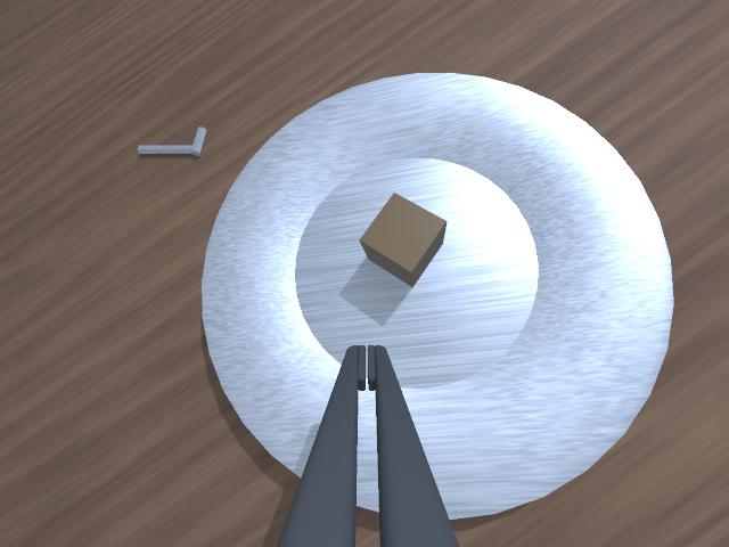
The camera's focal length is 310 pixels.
- nearest pick (the cube at pixel (x=403, y=238), the hex key at pixel (x=179, y=148)): The cube.
- distance camera to the plate at pixel (x=486, y=315): 15.0 cm.
- depth reading for the surface at (x=245, y=290): 16.6 cm.
- distance from camera to the surface at (x=14, y=163): 24.3 cm.
- camera range to the surface at (x=67, y=349): 18.9 cm.
- the surface at (x=433, y=99) observed depth: 17.6 cm.
- distance from camera to the surface at (x=669, y=362): 13.6 cm.
- less depth (the surface at (x=60, y=401) vs the surface at (x=203, y=26)): The surface at (x=60, y=401).
